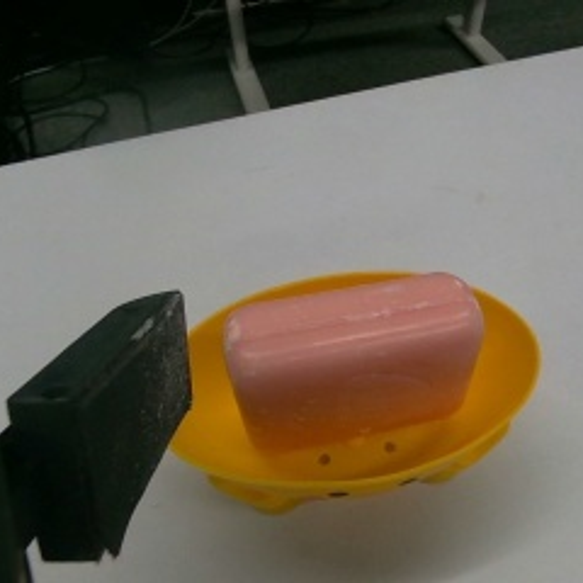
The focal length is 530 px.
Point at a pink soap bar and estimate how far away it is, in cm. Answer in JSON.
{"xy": [351, 358], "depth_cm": 15.0}
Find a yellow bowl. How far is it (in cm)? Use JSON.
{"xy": [265, 484], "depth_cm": 14.7}
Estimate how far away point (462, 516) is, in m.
0.19
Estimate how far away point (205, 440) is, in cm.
17.3
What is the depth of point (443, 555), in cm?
18.7
